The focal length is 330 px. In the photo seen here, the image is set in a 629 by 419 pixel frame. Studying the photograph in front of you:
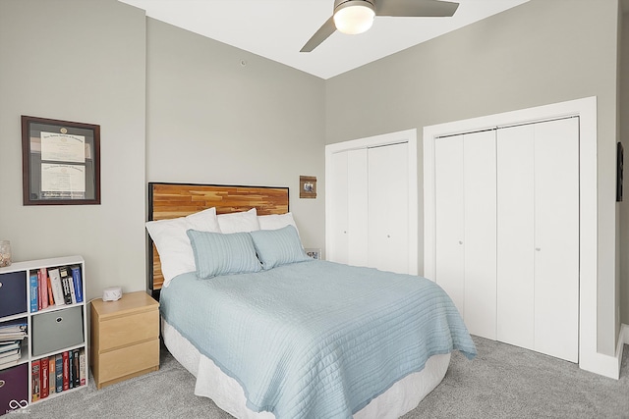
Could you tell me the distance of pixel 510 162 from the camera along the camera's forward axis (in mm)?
2932

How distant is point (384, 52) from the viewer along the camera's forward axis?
3.70 m

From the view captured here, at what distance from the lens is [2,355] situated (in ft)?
6.48

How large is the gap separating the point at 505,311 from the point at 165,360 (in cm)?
296

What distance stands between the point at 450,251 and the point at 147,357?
9.29ft

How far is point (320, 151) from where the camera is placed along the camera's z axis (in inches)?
176

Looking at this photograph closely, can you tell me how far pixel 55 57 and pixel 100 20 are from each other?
1.56ft

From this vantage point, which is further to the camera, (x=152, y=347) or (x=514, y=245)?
(x=514, y=245)

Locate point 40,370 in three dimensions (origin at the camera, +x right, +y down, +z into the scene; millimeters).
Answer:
(-1754, 1033, 2107)

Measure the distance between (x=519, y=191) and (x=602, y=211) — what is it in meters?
0.59

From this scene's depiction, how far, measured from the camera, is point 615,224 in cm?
243

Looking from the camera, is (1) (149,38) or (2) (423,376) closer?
(2) (423,376)

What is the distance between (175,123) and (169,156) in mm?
323

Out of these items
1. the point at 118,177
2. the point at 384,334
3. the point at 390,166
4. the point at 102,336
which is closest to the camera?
the point at 384,334

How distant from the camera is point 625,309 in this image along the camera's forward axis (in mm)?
2992

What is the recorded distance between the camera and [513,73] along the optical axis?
2.87m

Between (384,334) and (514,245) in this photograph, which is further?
(514,245)

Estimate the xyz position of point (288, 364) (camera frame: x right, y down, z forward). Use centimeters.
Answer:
(-12, 69, 147)

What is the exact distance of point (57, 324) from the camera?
7.09ft

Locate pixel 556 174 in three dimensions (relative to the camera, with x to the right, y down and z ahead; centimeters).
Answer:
(198, -29, 269)

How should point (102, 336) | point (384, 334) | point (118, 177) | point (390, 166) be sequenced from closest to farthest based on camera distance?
point (384, 334) < point (102, 336) < point (118, 177) < point (390, 166)

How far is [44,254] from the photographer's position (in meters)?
2.36

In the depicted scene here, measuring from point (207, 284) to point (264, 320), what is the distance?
821 mm
